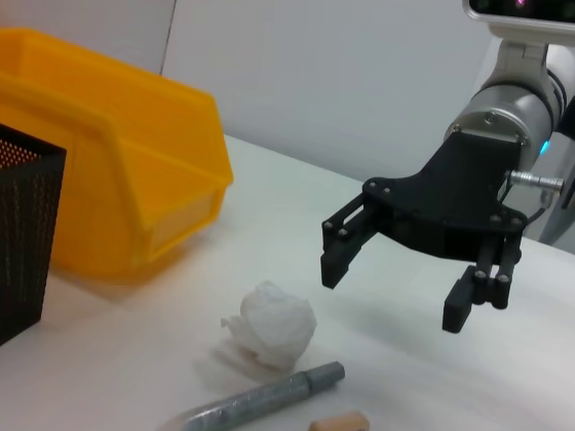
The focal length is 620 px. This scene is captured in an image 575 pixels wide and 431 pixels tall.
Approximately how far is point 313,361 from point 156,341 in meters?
0.103

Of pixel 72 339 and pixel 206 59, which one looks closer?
pixel 72 339

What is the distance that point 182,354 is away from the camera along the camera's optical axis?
381 millimetres

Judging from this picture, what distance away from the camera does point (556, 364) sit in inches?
19.82

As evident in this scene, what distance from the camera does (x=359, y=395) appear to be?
1.293ft

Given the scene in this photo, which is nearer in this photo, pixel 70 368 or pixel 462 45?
pixel 70 368

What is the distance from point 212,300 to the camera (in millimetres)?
446

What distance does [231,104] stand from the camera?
85.3 cm

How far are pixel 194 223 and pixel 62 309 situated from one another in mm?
122

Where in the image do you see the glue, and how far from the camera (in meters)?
(259, 399), 0.344 meters

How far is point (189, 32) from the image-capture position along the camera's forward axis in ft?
2.723

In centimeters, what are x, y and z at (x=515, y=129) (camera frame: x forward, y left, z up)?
(39.0, -14.0, 5.3)

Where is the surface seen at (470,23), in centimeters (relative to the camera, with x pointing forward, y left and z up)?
(77.1, -22.2, 23.5)

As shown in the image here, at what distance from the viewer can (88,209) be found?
1.313 feet

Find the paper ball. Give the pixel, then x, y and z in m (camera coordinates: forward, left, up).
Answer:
(273, 323), at (0.370, 0.008, -0.064)

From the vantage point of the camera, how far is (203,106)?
49.0 centimetres

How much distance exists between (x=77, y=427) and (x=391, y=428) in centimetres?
17.8

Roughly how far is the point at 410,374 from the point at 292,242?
0.184 m

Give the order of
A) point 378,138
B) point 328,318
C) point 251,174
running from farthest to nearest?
point 378,138, point 251,174, point 328,318
